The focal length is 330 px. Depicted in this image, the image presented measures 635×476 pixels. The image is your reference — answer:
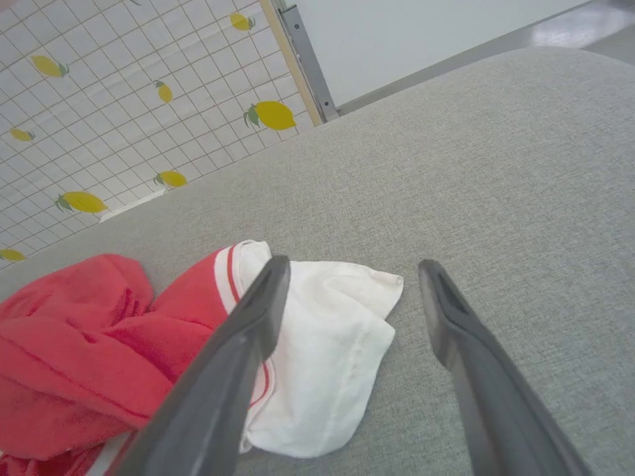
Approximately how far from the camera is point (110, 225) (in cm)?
41.0

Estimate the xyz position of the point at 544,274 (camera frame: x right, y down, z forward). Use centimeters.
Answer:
(12.7, 2.1, 17.3)

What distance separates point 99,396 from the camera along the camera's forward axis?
166 mm

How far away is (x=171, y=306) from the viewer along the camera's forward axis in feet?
0.725

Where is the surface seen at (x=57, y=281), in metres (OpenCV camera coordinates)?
(-0.207, 0.035, 0.272)

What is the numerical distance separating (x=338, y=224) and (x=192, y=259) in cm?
13.0

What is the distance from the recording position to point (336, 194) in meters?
0.270

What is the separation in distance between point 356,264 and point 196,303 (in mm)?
105

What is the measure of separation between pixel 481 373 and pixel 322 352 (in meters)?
0.101

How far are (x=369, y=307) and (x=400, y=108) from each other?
239 mm

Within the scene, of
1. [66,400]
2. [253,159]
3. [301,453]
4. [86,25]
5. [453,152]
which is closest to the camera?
[301,453]

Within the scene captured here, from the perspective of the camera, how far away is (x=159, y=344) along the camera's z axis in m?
0.195

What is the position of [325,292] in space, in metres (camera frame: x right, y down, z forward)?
(0.005, 0.031, 0.185)

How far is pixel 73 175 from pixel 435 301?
3.476ft

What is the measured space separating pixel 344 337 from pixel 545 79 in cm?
31.6

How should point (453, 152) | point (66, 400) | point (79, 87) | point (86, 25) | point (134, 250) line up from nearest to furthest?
point (66, 400) < point (453, 152) < point (134, 250) < point (86, 25) < point (79, 87)

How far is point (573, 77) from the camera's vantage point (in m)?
0.283

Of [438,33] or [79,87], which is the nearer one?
[79,87]

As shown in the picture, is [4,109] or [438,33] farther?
[438,33]

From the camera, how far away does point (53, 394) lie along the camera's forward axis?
0.168 meters

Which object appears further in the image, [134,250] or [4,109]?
[4,109]

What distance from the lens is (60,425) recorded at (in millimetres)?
169

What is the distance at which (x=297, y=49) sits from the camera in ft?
2.863
